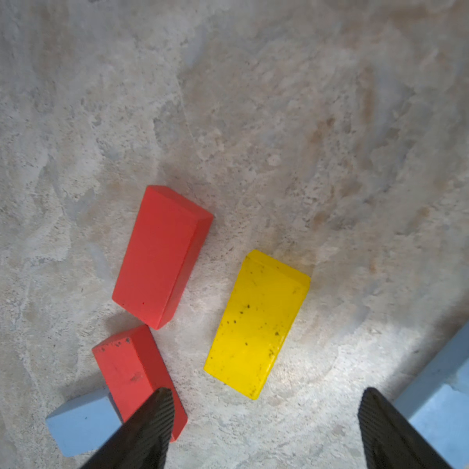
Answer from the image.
For a 0.06 meters opening, is the rectangular yellow block @ [271, 287] narrow enough? Return JSON.
Answer:
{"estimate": true}
Whats the length of the rectangular yellow block @ [271, 287]
Give it in m. Return JSON.
Answer:
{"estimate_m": 0.063}
Which object has the greater depth, the rectangular yellow block @ [271, 287] or the scuffed red rectangular block @ [127, 355]? Return JSON.
Answer:
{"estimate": "scuffed red rectangular block"}
Next, the distance between the rectangular yellow block @ [271, 287] and the scuffed red rectangular block @ [127, 355]. Give it in m. Return JSON.
Answer:
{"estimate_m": 0.092}
